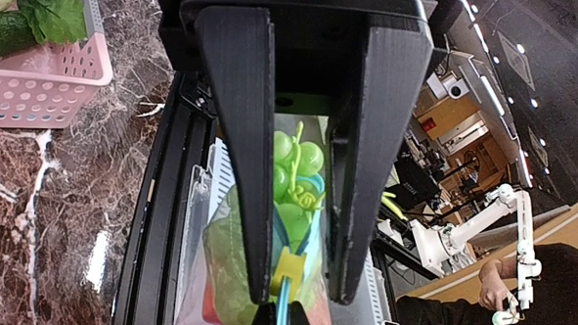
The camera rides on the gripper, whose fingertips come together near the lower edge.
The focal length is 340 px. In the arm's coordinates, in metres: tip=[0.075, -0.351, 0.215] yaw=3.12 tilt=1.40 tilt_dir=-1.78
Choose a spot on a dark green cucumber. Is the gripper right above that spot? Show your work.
Dark green cucumber: at (2, 33)
Spot straight below the gripper: (281, 315)
Offset right in the image ≈ -0.198 m
Offset up in the image ≈ 0.201 m
Image right, in the arm's axes = (cos(yaw), sin(yaw)) = (cos(3.12), sin(3.12)) = (-1.000, 0.022)
Image up, in the arm's axes = (-sin(yaw), cos(yaw)) = (-0.022, -1.000)
Move = offset right · image right + offset up · image up = -0.198 · (-1.000, 0.022) + 0.201 · (-0.022, -1.000) = (0.194, -0.205) m
Target = tip + move = (0.075, -0.351) + (0.194, -0.205) = (0.269, -0.556) m
Distance to move = √(0.194² + (-0.205)²) = 0.282 m
Lined up (within 0.02 m)? 0.282 ≥ 0.02, so no
